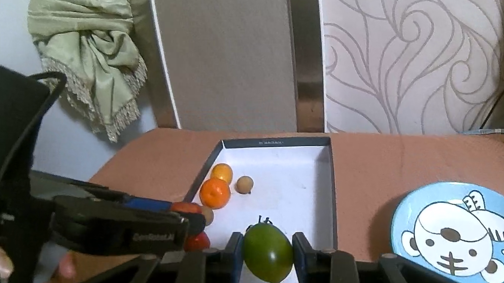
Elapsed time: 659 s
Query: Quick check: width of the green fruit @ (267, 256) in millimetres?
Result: 32
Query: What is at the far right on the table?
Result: It is a light blue plate with a cartoon animal face on it.
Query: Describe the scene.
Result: A gripper holds a round green fruit over a shallow white box with dark edges, which has several small round fruits in or near it. The box sits on a brown surface beside a blue plate with a cartoon animal. Behind are a hanging green fringed cloth and a wall with a swirl pattern.
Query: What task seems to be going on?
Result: Moving fruit with a gripper
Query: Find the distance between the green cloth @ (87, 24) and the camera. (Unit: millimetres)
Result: 411
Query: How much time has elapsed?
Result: 659 seconds have elapsed.
